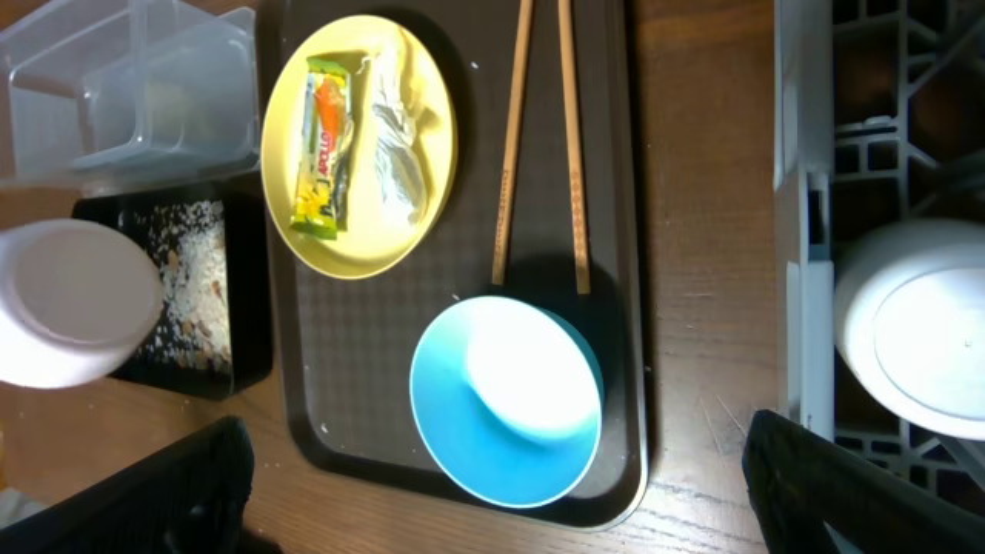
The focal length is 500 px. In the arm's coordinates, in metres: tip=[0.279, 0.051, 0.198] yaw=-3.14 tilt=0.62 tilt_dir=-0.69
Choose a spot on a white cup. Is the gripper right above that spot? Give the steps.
White cup: pixel (908, 333)
Going straight down, the gripper lands at: (670, 322)
Offset right in the picture ≈ 0.084 m
Offset up in the picture ≈ 0.016 m (measured in the arm's xy plane; from this camera angle, the point appears below the landing spot)
Picture right, in the arm's axes = (cos(yaw), sin(yaw)) = (cos(-3.14), sin(-3.14)) = (-1.000, -0.002)
Picture up, in the arm's axes = (-sin(yaw), cos(yaw)) = (0.002, -1.000)
Move = offset right * picture right + offset up * picture up = 0.084 * (-1.000, -0.002) + 0.016 * (0.002, -1.000) = (-0.084, -0.016) m
Goal = tip + move = (0.279, 0.051) + (-0.084, -0.016) = (0.195, 0.035) m
Distance to move = sqrt((-0.084)^2 + (-0.016)^2) = 0.086 m
Lined up (within 0.02 m)? 0.086 >= 0.02, so no
